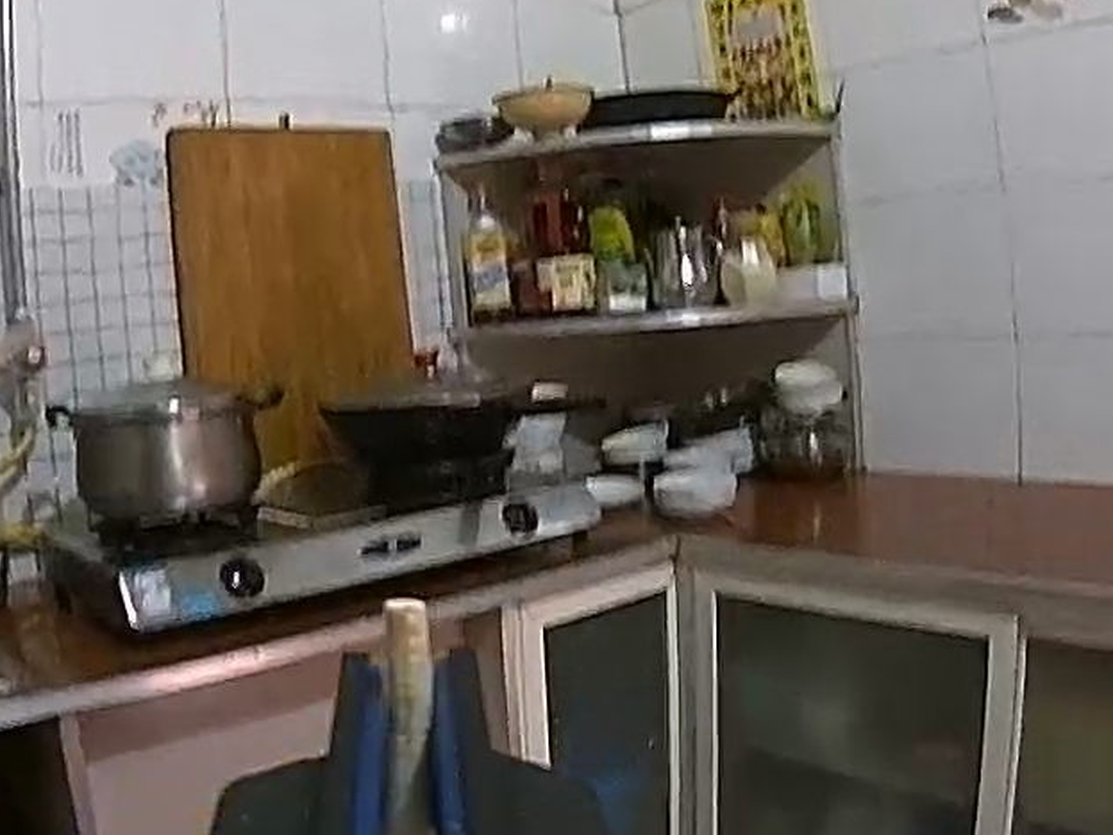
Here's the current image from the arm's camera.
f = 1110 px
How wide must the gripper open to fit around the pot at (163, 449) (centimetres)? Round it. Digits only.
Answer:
23
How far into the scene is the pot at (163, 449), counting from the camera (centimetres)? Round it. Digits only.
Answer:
134
